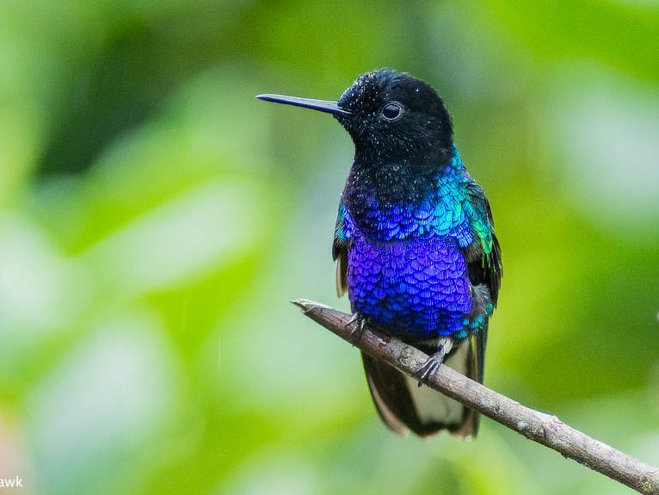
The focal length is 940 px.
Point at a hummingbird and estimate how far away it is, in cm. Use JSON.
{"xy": [412, 244], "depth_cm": 20.3}
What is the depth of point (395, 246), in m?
0.204
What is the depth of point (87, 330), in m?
0.290
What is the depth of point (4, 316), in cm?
29.3
